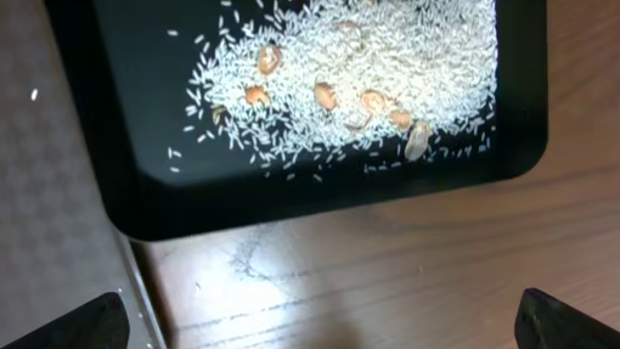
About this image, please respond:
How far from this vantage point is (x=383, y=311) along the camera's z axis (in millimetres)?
308

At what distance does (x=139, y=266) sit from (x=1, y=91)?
5.53 inches

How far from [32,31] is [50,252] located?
0.470 feet

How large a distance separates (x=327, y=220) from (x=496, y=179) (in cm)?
11.8

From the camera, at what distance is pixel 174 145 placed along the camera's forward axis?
262 mm

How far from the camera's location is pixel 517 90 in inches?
10.25

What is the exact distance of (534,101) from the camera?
249 millimetres

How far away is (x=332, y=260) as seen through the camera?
29.5cm

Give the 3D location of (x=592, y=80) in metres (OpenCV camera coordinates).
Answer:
(0.207, -0.068, 0.285)

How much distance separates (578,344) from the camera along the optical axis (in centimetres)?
7.3

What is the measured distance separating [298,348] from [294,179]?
0.137 meters

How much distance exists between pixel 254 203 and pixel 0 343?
20.9cm

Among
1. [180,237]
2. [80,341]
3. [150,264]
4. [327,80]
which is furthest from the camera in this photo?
[150,264]

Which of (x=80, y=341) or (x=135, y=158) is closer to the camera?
(x=80, y=341)

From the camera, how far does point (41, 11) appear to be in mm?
238

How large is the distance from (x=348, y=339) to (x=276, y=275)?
0.265 feet

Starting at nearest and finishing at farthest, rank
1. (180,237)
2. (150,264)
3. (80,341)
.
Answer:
(80,341) → (180,237) → (150,264)

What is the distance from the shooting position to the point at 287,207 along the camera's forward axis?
264 millimetres

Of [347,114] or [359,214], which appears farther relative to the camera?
[359,214]

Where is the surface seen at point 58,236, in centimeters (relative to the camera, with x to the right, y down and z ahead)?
(-17.0, 4.2, 26.7)

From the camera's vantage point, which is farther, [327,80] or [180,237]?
[327,80]

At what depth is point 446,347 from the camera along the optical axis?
0.321 meters

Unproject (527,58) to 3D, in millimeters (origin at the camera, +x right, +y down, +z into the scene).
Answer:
(137, -73, 248)
